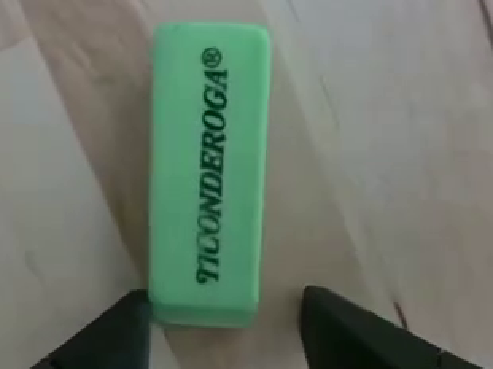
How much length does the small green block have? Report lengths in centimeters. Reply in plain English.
close to 5.4 centimeters
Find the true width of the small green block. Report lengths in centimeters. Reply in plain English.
1.9 centimeters or so.
